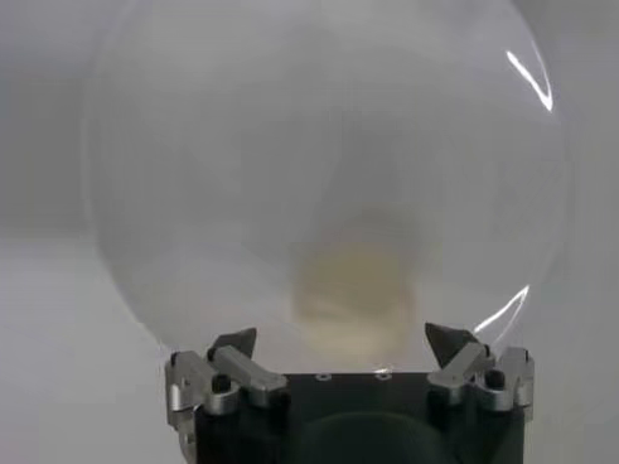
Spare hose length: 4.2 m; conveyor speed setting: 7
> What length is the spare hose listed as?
4.2 m
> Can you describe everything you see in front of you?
A large, round, translucent or clear item with shiny highlights along its right edge fills much of the view against a pale grey background. A blurry, pale yellow round shape shows near its lower middle. The black and silver gripper is at the bottom with its two fingers spread apart.
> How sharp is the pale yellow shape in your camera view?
Very blurry
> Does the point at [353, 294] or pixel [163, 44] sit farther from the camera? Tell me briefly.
The point at [353, 294] is further.
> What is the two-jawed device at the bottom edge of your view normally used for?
It is a gripper, used for grasping and holding objects.
